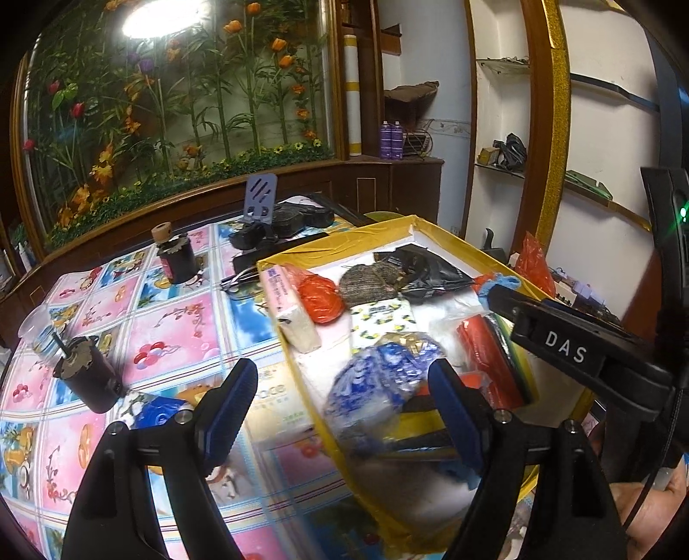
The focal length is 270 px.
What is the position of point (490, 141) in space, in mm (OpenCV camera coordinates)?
(695, -703, 966)

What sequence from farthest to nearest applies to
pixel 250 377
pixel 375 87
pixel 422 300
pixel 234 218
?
pixel 375 87
pixel 234 218
pixel 422 300
pixel 250 377

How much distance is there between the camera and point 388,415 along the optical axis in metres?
0.13

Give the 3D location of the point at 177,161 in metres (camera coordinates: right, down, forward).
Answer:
(-0.808, -0.624, 0.996)

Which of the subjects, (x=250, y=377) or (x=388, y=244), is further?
(x=388, y=244)

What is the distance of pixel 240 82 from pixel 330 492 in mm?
1497

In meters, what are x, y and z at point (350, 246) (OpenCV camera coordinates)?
(0.009, -0.058, 0.352)

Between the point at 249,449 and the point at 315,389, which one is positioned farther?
the point at 315,389

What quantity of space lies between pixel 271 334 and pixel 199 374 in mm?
87

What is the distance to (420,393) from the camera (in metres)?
0.14

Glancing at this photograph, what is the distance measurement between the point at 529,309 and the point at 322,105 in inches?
59.22

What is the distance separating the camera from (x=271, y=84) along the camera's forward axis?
3.339ft

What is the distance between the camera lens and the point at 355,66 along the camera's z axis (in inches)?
45.49

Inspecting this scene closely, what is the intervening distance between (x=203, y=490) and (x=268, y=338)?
223mm

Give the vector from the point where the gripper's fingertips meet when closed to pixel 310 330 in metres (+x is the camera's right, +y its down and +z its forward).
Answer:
(-0.028, 0.001, 0.096)

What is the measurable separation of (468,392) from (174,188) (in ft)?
4.55

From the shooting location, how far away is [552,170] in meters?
0.76

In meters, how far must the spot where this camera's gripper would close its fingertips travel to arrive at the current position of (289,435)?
0.10

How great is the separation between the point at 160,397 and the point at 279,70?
147.5 cm

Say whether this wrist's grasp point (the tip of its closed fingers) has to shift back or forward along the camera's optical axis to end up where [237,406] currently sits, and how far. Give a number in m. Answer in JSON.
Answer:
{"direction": "back", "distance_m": 0.044}

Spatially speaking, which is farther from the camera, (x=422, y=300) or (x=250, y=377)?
(x=422, y=300)

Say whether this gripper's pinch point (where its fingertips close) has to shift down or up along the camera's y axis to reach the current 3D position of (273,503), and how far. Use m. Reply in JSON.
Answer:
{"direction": "down", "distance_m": 0.108}

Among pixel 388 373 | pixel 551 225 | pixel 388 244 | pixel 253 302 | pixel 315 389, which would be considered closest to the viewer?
pixel 388 373

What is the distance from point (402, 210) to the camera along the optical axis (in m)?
1.48

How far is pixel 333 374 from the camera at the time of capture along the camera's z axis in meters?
0.21

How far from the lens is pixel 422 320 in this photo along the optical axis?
0.23 m

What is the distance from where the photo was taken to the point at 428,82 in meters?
1.20
